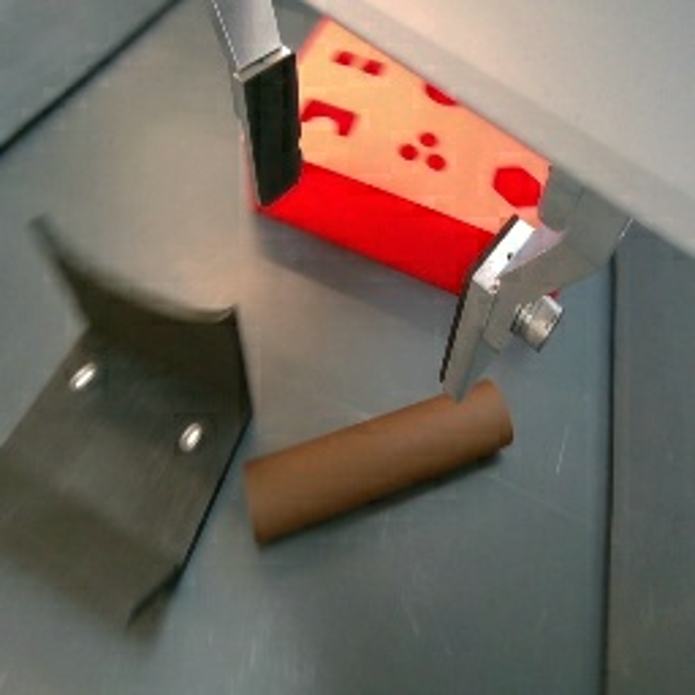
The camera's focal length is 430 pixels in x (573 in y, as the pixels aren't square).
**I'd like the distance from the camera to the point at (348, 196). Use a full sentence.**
Looking through the camera, the point at (348, 196) is about 295 mm away.

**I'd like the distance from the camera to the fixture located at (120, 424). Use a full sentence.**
Looking through the camera, the fixture located at (120, 424) is about 245 mm away.

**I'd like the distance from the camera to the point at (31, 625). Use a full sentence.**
Looking through the camera, the point at (31, 625) is about 203 mm away.

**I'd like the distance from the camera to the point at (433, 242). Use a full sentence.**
Looking through the camera, the point at (433, 242) is about 291 mm away.

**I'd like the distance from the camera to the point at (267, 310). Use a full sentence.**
Looking through the camera, the point at (267, 310) is about 296 mm away.

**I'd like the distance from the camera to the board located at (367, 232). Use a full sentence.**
Looking through the camera, the board located at (367, 232) is about 308 mm away.

